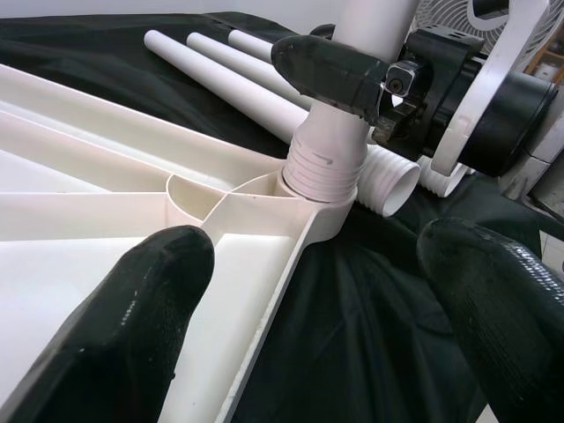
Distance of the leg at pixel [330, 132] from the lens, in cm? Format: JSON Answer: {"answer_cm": 21.3}
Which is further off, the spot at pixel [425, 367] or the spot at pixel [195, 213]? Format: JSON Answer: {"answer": "spot at pixel [195, 213]"}
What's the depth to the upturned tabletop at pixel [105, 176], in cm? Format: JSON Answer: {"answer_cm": 24.7}
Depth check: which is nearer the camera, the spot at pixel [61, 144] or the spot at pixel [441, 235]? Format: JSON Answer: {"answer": "spot at pixel [441, 235]"}
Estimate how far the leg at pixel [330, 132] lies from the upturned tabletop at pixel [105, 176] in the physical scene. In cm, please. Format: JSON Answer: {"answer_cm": 15.9}
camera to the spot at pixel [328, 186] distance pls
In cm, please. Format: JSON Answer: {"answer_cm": 23.4}
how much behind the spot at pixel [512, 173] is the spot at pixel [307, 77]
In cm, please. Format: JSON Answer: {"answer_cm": 2.7}
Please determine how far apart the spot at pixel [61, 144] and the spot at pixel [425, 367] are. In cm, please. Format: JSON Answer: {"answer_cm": 27.4}
